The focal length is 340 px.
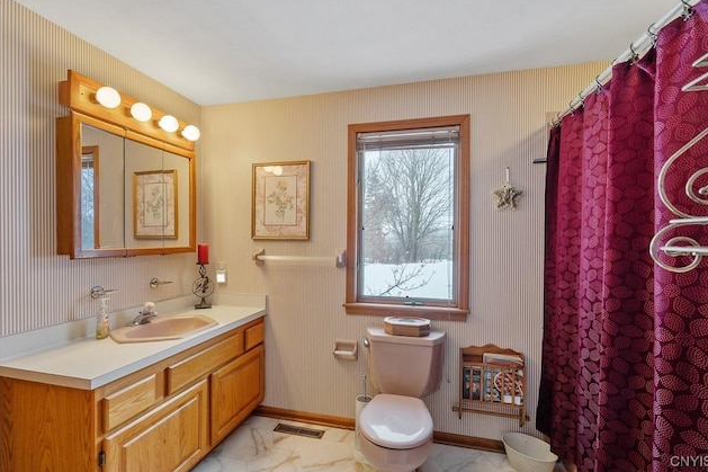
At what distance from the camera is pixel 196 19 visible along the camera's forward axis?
161cm

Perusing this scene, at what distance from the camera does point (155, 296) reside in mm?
2236

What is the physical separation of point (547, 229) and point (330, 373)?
1.71 meters

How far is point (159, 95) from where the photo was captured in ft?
7.45

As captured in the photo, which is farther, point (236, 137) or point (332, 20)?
point (236, 137)

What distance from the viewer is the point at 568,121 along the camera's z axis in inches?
69.7

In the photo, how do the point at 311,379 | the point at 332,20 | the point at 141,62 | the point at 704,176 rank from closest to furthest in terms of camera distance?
the point at 704,176 → the point at 332,20 → the point at 141,62 → the point at 311,379

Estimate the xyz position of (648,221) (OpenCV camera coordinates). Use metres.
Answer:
(1.04, -0.05, 1.18)

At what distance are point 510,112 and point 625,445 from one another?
5.79 feet

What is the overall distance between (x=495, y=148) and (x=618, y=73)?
86 centimetres

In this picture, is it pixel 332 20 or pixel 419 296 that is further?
pixel 419 296

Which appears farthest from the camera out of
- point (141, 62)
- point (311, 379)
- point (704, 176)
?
point (311, 379)

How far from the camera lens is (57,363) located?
142 centimetres

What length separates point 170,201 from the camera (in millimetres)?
2262

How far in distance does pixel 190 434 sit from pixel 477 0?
255 cm

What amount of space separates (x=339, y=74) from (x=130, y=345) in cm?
192

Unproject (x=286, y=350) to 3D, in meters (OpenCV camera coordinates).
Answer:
(-0.49, 0.84, 2.47)

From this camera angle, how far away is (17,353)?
1497 millimetres

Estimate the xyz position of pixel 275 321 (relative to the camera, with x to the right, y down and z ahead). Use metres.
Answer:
(-0.58, 0.63, 2.50)

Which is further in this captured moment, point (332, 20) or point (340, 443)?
point (340, 443)

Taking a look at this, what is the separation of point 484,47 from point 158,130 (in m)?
2.02

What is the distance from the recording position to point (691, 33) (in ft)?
3.10

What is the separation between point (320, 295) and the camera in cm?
240
